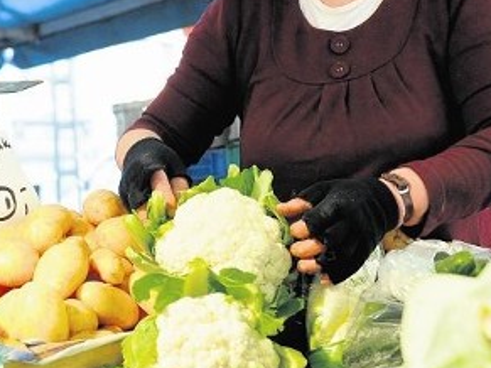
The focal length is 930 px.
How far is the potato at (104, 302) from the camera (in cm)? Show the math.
Opposite edges: (89, 281), (132, 329)
Actual size ≈ 10.4 cm
Apparent size = √((132 − 89)² + (329 − 281)²) = 64 px
Depth = focal length × actual size / apparent size = 930 × 10.4 / 64 = 151.1 cm
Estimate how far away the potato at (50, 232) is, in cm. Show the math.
Opposite edges: (27, 242), (71, 210)
Actual size ≈ 9.3 cm
Apparent size = √((71 − 27)² + (242 − 210)²) = 54 px
Depth = focal length × actual size / apparent size = 930 × 9.3 / 54 = 160.2 cm
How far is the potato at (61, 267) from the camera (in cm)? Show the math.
Opposite edges: (81, 237), (50, 291)
Actual size ≈ 9.8 cm
Apparent size = √((81 − 50)² + (291 − 237)²) = 62 px
Depth = focal length × actual size / apparent size = 930 × 9.8 / 62 = 147.0 cm
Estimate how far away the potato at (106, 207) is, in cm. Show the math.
Opposite edges: (80, 213), (120, 199)
Actual size ≈ 7.7 cm
Apparent size = √((120 − 80)² + (213 − 199)²) = 42 px
Depth = focal length × actual size / apparent size = 930 × 7.7 / 42 = 170.5 cm
